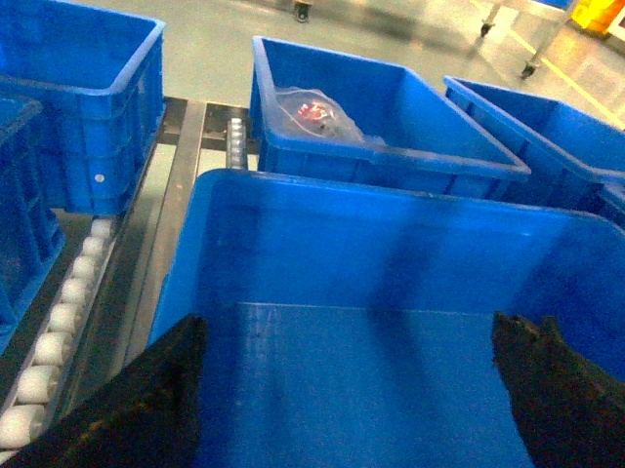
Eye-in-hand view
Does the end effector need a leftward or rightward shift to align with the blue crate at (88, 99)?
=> My answer: left.
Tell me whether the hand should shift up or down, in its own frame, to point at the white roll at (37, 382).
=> Go down.
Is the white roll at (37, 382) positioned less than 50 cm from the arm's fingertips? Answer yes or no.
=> Yes
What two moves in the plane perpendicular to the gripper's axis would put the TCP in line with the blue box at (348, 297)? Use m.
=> Move the gripper 0.023 m to the right and 0.208 m down.
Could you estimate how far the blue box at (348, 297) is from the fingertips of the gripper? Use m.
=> 0.345 m.
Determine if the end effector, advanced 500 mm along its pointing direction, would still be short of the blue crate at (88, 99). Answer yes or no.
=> No
